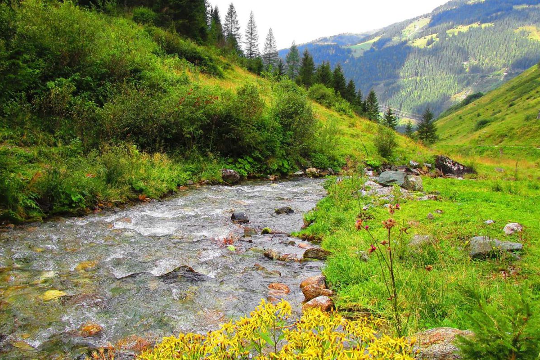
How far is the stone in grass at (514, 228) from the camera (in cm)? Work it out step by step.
Edge pixels: (503, 231), (522, 225)
True size ≈ 35.7 cm
Size in pixels = √((522 − 503)² + (231 − 225)²) = 20 px
Focal length ≈ 330 px
Depth = focal length × true size ÷ size in pixels = 330 × 35.7 ÷ 20 = 589.1 cm
